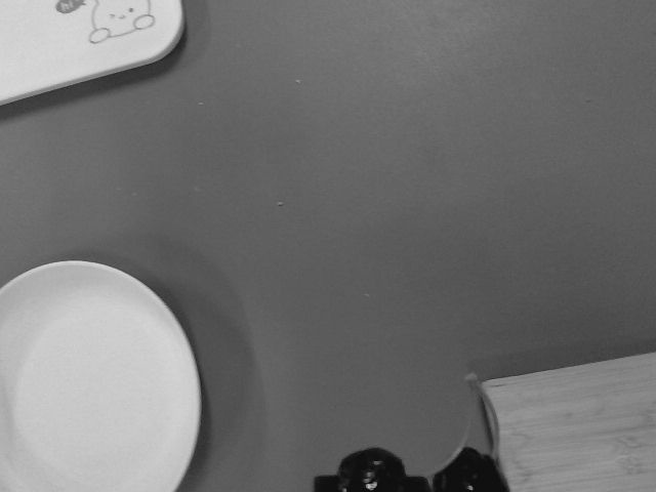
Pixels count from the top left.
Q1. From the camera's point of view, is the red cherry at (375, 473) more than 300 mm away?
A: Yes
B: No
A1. B

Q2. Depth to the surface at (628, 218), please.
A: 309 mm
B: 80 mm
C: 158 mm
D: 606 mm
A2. A

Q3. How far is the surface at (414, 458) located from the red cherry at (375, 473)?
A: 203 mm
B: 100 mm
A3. A

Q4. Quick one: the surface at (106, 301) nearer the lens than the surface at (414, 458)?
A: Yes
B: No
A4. B

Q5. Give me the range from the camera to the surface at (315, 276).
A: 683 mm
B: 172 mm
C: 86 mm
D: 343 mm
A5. D

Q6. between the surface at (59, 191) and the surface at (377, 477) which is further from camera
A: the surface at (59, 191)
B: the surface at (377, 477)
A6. A

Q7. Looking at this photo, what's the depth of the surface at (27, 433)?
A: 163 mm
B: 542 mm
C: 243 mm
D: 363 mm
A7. D

